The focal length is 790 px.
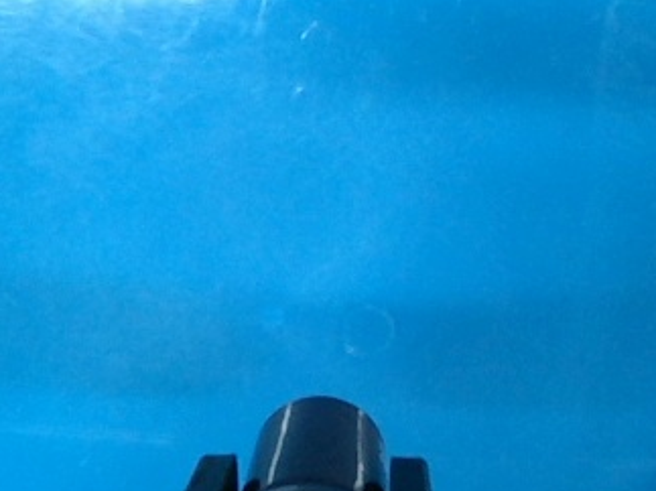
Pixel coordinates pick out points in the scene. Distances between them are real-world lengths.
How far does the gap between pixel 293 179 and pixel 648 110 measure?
0.340 feet

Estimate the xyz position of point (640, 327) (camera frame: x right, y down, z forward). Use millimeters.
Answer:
(97, 25, 240)

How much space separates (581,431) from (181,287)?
0.136 meters

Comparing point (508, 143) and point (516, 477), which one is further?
point (516, 477)

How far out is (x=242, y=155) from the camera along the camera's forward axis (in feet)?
0.753

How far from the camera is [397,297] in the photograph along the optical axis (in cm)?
24.1

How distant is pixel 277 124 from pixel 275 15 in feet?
0.100

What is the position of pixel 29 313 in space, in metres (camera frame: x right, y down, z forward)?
(-0.093, 0.021, 0.248)

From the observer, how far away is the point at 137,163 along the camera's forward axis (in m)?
0.232

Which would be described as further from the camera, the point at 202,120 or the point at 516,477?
the point at 516,477

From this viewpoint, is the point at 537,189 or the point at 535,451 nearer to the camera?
the point at 537,189

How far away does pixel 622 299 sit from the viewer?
0.779 ft

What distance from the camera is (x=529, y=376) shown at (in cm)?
24.7

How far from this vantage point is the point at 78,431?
0.854ft

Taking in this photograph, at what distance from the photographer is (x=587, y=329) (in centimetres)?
24.1

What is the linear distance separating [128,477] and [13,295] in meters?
0.072

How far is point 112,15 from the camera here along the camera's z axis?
0.719 ft

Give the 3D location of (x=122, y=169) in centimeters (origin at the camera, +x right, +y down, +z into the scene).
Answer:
(-6.0, -2.2, 23.3)

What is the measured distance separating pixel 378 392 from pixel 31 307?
0.112 meters

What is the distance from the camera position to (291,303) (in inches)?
9.57

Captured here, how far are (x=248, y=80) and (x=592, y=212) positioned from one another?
107 millimetres
